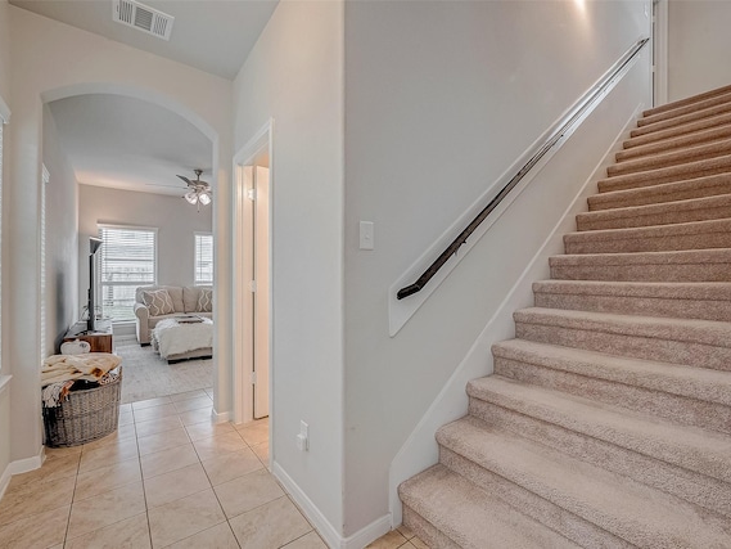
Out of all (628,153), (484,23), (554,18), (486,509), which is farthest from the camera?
(628,153)

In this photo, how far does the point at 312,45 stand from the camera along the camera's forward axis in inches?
69.8

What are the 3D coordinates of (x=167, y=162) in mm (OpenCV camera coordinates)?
(-2909, -1642, 5168)

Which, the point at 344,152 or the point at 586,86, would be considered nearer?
the point at 344,152

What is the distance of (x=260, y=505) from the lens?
1.86m

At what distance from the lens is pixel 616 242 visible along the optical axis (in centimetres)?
241

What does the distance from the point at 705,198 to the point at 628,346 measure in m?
1.20

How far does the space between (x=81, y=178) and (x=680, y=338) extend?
25.7 feet

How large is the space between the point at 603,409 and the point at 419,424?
2.67 ft

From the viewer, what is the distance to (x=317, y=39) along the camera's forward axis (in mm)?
1722

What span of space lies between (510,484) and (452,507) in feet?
0.86

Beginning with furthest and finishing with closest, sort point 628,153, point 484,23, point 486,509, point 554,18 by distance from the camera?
1. point 628,153
2. point 554,18
3. point 484,23
4. point 486,509

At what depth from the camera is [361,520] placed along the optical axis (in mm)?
1581

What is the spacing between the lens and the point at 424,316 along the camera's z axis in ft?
5.82

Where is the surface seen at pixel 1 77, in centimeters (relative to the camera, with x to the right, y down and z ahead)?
(-206, -111, 198)

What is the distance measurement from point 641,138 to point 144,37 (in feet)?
14.1

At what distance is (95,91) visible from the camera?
253 centimetres

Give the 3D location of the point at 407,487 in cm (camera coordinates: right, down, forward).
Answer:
(20, 99, 166)

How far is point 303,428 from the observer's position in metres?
1.83

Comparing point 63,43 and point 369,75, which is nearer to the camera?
point 369,75

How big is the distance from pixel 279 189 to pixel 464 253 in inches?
44.7

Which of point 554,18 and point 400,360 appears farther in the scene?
point 554,18

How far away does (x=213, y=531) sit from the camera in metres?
1.68
